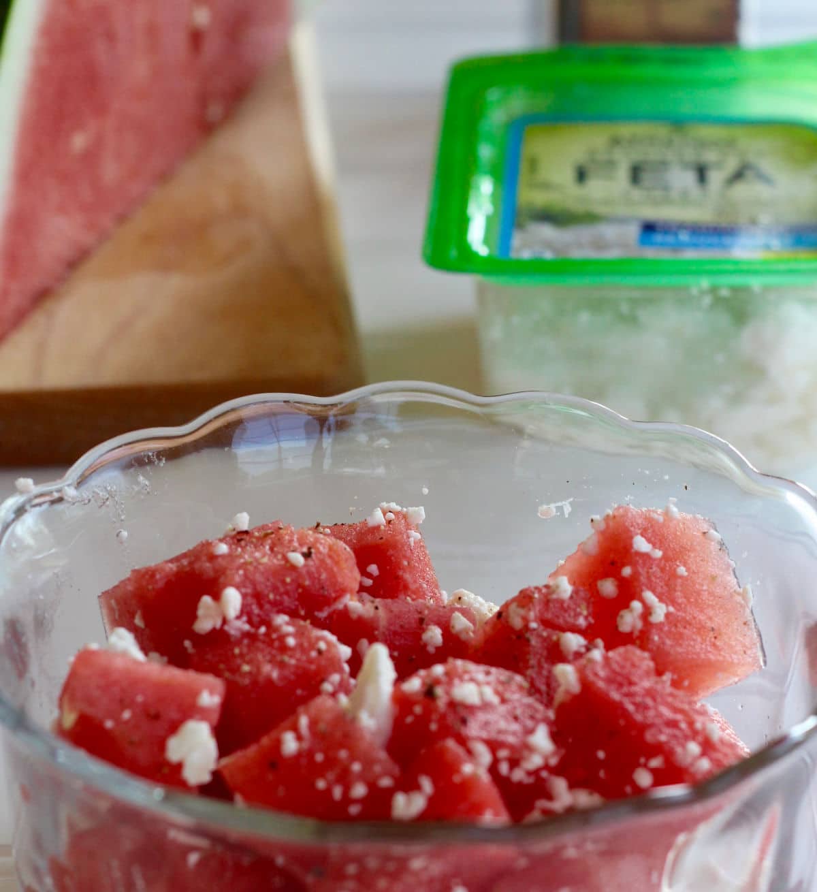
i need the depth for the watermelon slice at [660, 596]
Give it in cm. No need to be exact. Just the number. 34
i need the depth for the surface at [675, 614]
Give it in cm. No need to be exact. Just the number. 34
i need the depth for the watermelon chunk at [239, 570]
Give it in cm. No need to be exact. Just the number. 33
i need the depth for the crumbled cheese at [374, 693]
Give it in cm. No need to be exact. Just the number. 30
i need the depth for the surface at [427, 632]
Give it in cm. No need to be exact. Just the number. 34
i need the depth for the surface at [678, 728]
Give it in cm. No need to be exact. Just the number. 31
